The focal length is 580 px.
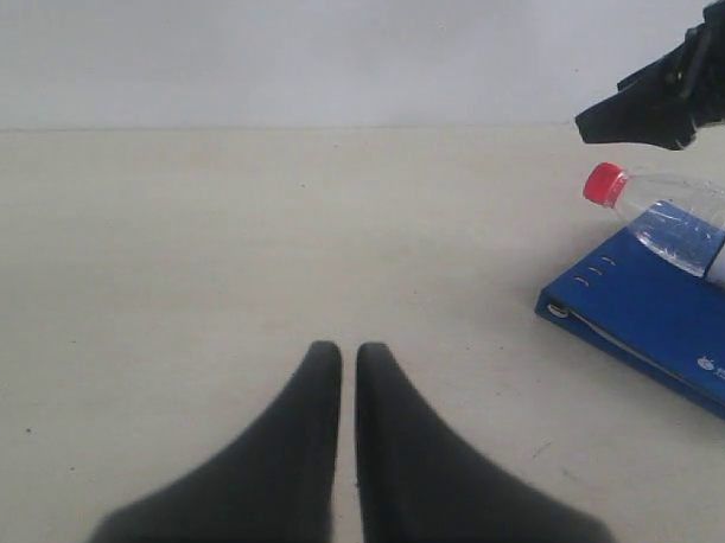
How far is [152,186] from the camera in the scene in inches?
21.43

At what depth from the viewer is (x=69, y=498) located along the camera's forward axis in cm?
29.1

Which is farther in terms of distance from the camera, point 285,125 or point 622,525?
point 285,125

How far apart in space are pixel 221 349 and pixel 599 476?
0.230 meters

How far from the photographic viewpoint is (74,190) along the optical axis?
0.536m

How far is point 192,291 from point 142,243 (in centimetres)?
8.0

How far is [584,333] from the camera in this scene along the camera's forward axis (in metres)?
0.388

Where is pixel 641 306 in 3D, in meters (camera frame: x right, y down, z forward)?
(0.182, 0.023, 0.387)

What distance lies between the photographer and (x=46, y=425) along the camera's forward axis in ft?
1.068

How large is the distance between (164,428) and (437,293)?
0.672 feet

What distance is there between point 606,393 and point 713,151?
42.4 cm

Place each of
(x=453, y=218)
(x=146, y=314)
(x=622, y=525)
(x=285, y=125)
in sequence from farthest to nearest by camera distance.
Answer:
(x=285, y=125) → (x=453, y=218) → (x=146, y=314) → (x=622, y=525)

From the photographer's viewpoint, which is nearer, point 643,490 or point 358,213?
point 643,490

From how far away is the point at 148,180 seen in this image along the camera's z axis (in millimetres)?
555

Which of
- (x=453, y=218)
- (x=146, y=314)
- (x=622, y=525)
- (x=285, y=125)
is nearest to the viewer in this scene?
(x=622, y=525)

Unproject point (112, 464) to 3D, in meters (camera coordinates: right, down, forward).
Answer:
(-0.129, 0.099, 0.307)

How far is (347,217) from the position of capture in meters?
0.511

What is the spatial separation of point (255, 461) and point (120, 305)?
0.364 m

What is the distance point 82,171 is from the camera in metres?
0.567

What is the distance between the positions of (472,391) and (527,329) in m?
0.074

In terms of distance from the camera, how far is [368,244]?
0.476m

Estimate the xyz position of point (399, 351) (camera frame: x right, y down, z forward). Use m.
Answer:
(0.024, 0.052, 0.378)

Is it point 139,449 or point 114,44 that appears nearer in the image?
point 139,449
